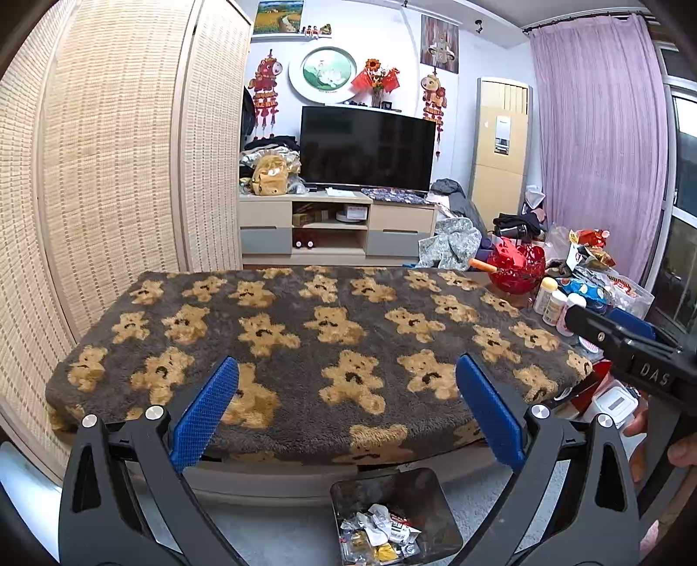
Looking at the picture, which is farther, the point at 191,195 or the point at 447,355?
the point at 191,195

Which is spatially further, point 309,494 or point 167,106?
point 167,106

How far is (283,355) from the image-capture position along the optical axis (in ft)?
1.412

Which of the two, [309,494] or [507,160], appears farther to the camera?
[507,160]

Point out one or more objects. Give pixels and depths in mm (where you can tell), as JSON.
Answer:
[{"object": "low cabinet", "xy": [327, 226], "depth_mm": 1761}, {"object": "woven folding screen", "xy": [109, 174]}, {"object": "bear blanket", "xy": [331, 344], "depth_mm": 470}, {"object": "dark trash bin", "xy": [392, 514]}, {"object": "television", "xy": [368, 148], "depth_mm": 1896}]

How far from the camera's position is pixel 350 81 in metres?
1.753

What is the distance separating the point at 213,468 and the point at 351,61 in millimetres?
2533

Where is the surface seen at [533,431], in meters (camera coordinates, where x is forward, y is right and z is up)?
(0.059, 0.057, -0.047)

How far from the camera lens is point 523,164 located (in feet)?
5.403

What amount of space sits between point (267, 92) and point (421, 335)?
7.125ft

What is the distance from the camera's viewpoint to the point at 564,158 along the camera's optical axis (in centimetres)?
146.2

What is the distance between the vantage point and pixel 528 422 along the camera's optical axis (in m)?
0.062

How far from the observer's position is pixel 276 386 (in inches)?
14.42

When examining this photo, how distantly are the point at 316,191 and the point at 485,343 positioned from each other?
5.437 ft

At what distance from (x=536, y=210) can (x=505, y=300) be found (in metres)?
1.723

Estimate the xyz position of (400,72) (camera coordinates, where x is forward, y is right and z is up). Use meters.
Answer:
(1.745, 0.442, 1.766)

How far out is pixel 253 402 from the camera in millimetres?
331

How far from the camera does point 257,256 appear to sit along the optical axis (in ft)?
5.726
